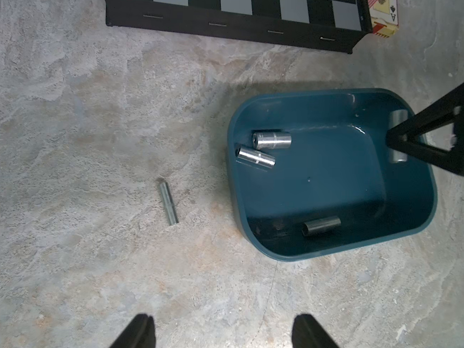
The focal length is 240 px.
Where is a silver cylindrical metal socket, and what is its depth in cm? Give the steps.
Location: (269, 139)
Edge pixels: (252, 141), (291, 140)
Size in the image = sqrt((291 - 252)^2 + (141 - 140)^2) = 39 px
Actual size ≈ 5.1 cm
Depth = focal length * actual size / size in the image = 240 * 5.1 / 39 = 31.4 cm
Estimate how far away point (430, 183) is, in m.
0.29
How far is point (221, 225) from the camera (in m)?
0.29
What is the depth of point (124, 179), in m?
0.27
